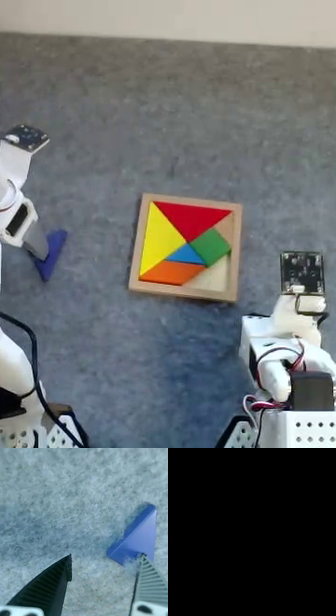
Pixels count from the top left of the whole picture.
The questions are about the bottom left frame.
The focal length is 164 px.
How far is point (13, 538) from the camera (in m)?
0.121
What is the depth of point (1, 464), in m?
0.099
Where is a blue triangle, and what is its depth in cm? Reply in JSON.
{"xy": [138, 537], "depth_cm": 11.6}
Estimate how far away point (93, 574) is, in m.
0.135
